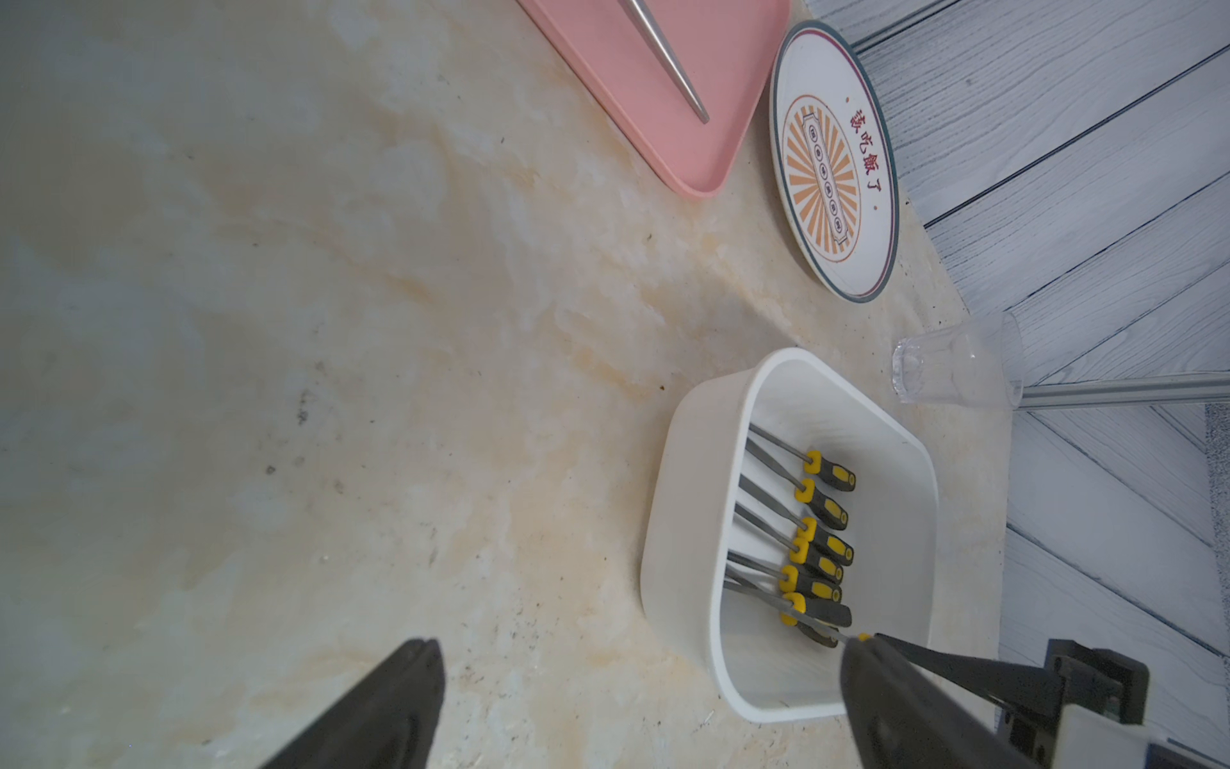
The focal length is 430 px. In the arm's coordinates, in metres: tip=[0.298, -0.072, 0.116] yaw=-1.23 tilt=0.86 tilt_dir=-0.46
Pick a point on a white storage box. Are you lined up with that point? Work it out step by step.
White storage box: at (779, 402)
Where the gripper would land if lowered vertically: (460, 549)
Offset right in the image ≈ 0.185 m
Offset up in the image ≈ 0.063 m
Image right, in the arm's axes = (cos(yaw), sin(yaw)) = (cos(-1.23), sin(-1.23)) = (0.334, -0.942)
Image up, in the arm's axes = (-sin(yaw), cos(yaw)) = (0.942, 0.334)
Move = offset right * image right + offset up * image up = 0.185 * (0.334, -0.942) + 0.063 * (0.942, 0.334) = (0.121, -0.153) m
New position = tip + move = (0.298, -0.072) + (0.121, -0.153) = (0.419, -0.225) m
Distance to move = sqrt(0.121^2 + (-0.153)^2) = 0.195 m
Lined up (within 0.02 m)? 0.195 >= 0.02, so no
